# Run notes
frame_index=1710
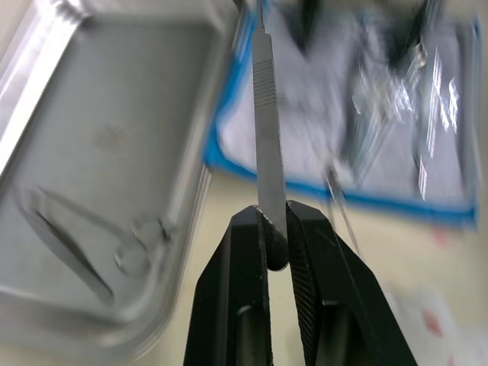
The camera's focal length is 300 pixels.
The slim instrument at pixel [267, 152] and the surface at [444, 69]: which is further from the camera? The surface at [444, 69]
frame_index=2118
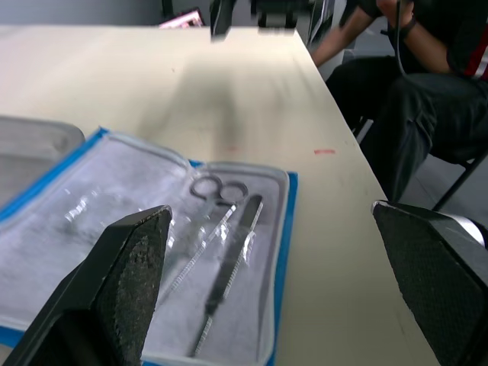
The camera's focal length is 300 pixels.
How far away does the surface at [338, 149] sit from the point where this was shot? 286 millimeters
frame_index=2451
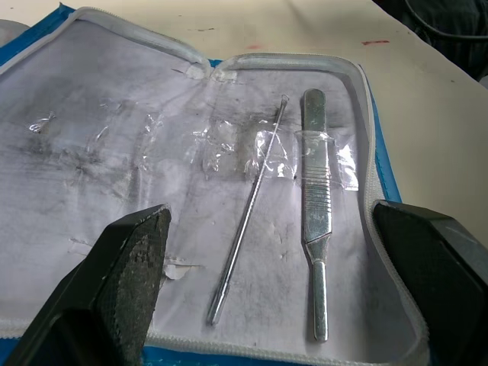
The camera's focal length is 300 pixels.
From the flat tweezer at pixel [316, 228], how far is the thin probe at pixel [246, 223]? 23 millimeters
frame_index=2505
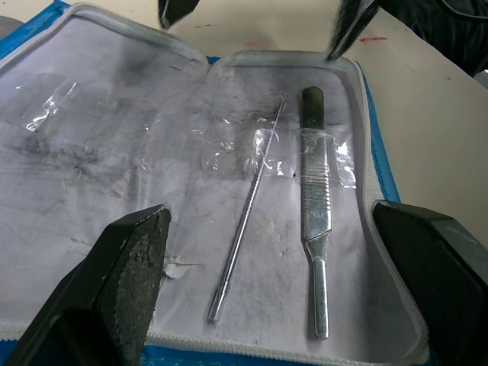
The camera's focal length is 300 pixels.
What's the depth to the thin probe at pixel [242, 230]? 99 millimeters
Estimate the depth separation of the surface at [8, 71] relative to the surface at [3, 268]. 53 millimeters
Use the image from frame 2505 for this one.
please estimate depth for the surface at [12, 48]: 138 millimeters
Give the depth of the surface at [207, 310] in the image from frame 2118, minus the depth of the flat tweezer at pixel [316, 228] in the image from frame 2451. 57 millimeters
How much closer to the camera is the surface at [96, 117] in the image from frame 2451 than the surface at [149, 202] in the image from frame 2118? 88 millimeters
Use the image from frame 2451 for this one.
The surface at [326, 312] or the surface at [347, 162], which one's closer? The surface at [326, 312]
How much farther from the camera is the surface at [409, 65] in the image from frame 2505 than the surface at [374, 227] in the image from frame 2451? 87 millimeters
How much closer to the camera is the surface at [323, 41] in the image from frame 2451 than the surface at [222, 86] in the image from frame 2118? 189 millimeters
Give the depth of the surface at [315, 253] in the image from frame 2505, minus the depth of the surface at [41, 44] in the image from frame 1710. -182 millimeters
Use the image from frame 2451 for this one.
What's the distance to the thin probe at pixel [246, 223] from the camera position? 101 millimeters
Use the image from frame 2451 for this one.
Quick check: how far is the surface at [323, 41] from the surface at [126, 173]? 176 millimeters
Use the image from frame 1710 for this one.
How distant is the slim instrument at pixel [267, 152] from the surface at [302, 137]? 110 millimeters
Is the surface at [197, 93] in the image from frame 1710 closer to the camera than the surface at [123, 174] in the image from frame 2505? No
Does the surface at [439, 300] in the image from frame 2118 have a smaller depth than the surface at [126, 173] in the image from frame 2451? Yes
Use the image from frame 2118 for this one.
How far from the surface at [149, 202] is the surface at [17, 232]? 79 millimeters
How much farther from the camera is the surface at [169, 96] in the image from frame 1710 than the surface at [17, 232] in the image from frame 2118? 79 millimeters
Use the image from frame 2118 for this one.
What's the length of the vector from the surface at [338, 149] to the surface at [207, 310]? 196 millimeters
